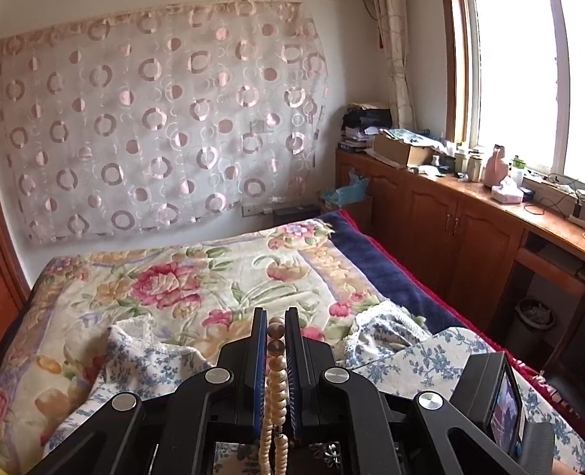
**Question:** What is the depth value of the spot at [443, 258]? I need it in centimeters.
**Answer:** Roughly 150.1 cm from the viewpoint.

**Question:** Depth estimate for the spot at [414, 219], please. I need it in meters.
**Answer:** It's about 1.661 m away.

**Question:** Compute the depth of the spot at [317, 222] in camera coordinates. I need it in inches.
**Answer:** I'd say 59.7 in.

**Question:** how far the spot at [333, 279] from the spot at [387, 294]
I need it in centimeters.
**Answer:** That's roughly 20.8 cm.

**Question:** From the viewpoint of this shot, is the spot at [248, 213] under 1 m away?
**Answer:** No.

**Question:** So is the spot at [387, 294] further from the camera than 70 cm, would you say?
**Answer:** Yes.

